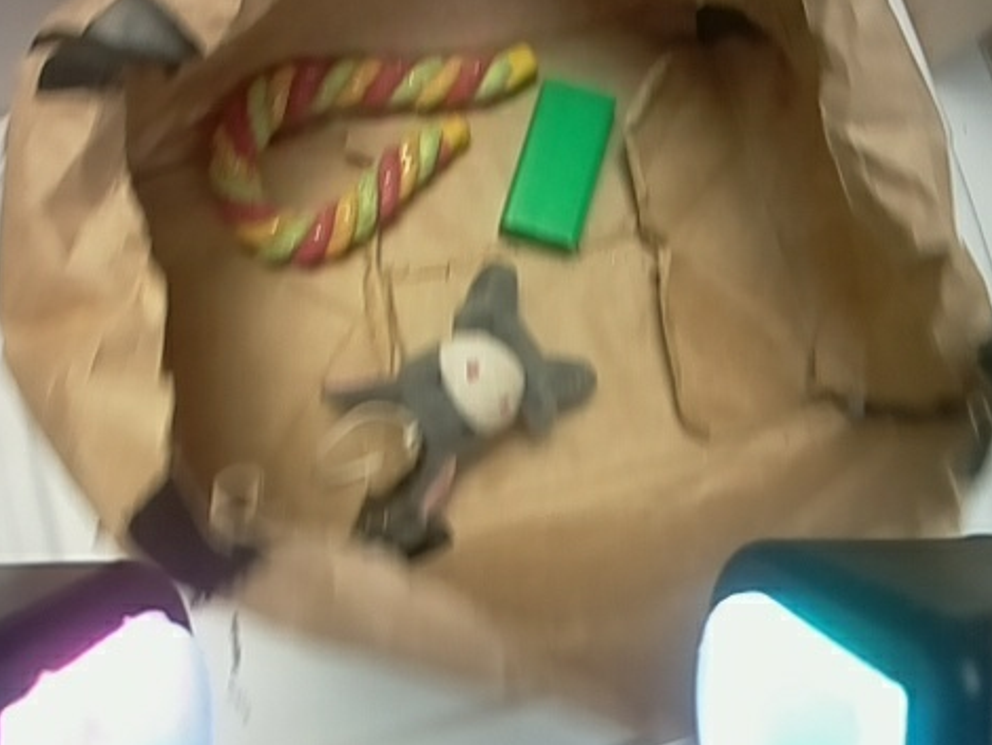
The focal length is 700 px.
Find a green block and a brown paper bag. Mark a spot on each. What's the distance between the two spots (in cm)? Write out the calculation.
Green block: pixel (556, 176), depth ≈ 25.7 cm
Brown paper bag: pixel (771, 298), depth ≈ 26.4 cm
Offset across the image ≈ 9.6 cm
Depth offset = 26.4 - 25.7 = 0.7 cm
Total distance = sqrt(offset across the image^2 + depth offset^2) = sqrt(9.6^2 + 0.7^2) = 9.6 cm
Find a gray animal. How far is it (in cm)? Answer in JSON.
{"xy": [482, 380], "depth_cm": 21.9}
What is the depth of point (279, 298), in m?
0.263
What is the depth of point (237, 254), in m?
0.265
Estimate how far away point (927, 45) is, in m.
0.272
